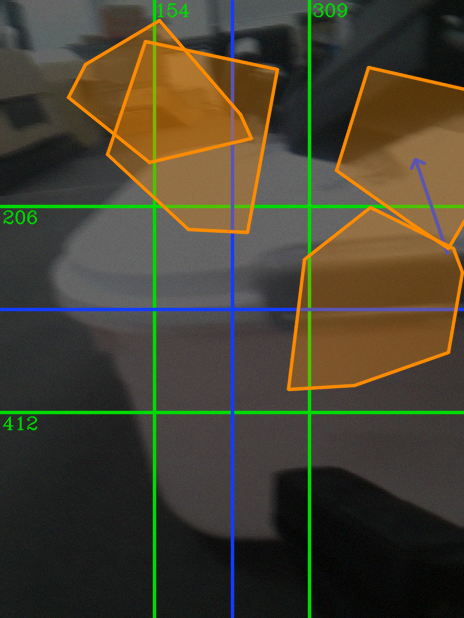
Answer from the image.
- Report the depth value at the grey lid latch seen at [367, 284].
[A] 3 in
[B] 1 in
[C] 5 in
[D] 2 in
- C
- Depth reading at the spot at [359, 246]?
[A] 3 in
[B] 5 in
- B
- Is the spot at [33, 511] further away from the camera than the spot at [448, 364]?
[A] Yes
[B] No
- A
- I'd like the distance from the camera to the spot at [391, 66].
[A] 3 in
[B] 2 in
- A
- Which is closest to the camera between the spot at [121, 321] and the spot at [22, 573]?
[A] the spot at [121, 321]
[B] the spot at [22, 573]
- A
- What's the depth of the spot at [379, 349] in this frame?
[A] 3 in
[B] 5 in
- B
